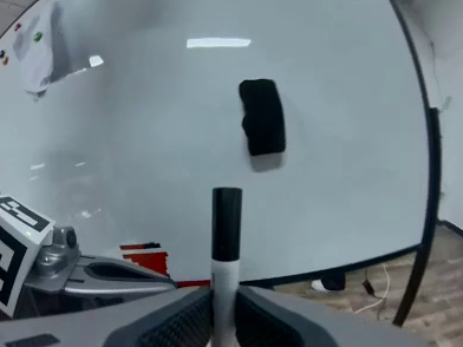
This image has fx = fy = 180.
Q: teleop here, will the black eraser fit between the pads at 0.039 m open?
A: Nope
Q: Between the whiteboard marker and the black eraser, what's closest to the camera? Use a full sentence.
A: Looking at the whiteboard marker and the black eraser, the camera sits closer to the whiteboard marker.
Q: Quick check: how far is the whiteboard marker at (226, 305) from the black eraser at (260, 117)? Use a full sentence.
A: The segment joining the whiteboard marker and the black eraser has a length of 0.240 m.
